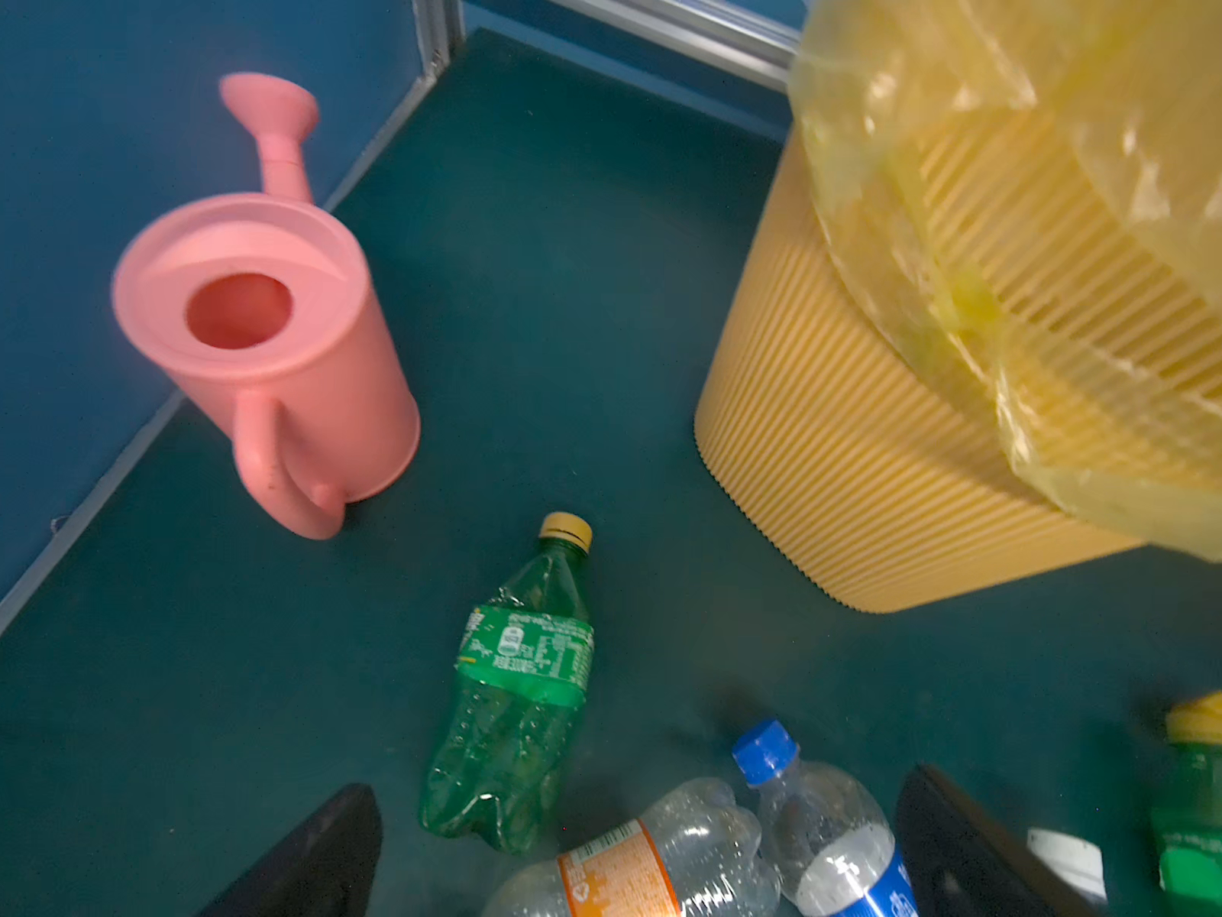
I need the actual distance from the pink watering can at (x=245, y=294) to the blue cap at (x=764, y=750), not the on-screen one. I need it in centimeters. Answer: 30.7 cm
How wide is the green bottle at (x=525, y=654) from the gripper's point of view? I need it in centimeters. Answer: 6.5 cm
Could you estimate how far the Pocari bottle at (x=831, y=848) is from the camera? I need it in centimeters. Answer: 22.8 cm
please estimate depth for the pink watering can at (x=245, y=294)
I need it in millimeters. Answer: 222 mm
